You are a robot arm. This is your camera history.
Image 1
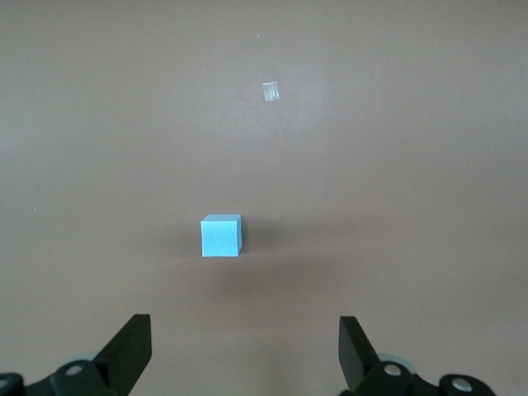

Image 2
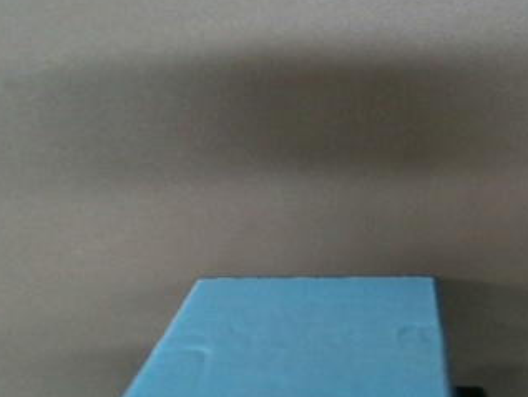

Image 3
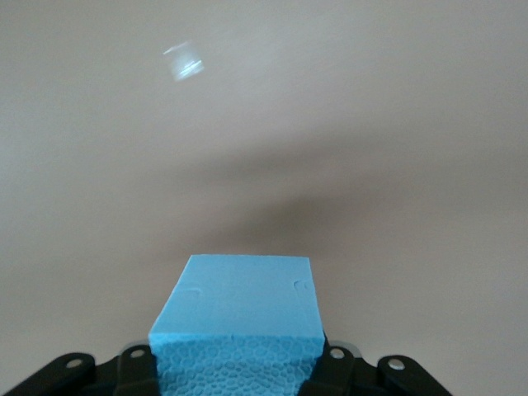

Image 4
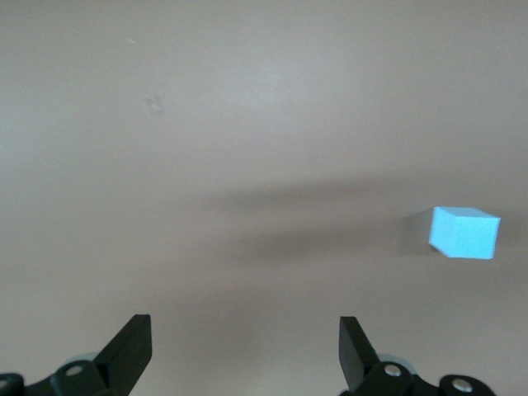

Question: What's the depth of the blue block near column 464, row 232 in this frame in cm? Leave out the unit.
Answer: 43.2

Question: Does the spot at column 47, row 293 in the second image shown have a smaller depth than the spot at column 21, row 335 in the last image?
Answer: Yes

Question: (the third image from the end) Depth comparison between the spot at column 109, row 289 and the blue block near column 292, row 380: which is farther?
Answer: spot at column 109, row 289

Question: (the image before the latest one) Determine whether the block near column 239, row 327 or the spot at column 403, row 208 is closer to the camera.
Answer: block near column 239, row 327

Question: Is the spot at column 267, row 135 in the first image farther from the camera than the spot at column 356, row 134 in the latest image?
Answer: Yes

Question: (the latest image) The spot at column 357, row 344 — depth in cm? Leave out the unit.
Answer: 12.2

